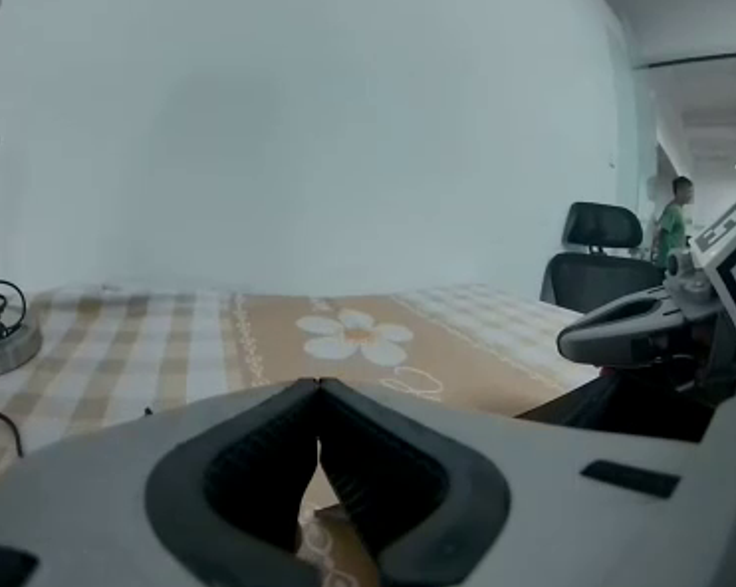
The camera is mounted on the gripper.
Camera-to-spot at pixel (278, 185) range, in mm?
486mm.
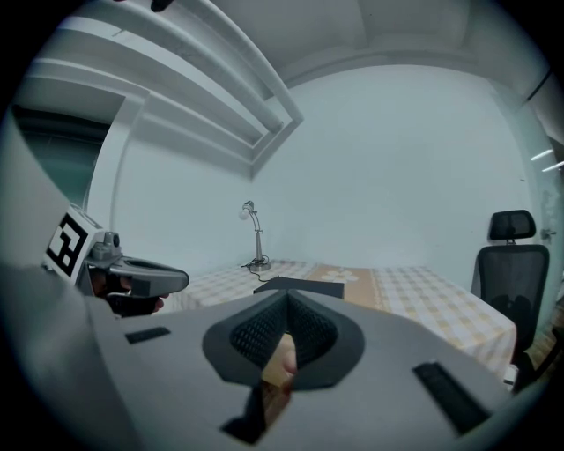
Camera-to-spot at pixel (361, 197) range, in mm?
717mm.
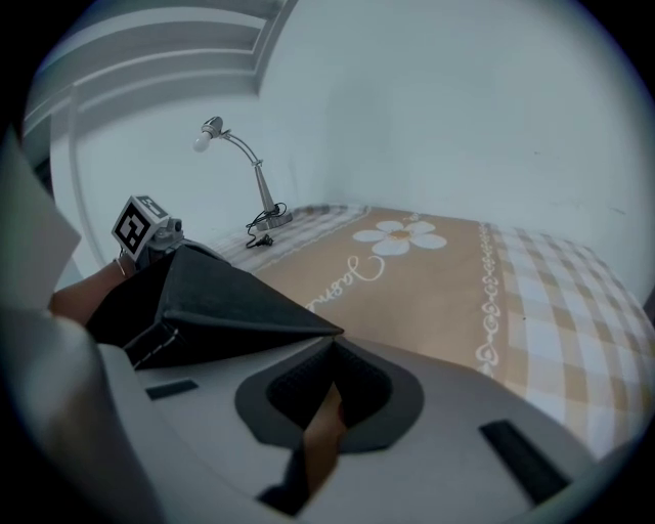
Camera-to-spot at pixel (459, 151) range, in mm?
250mm.
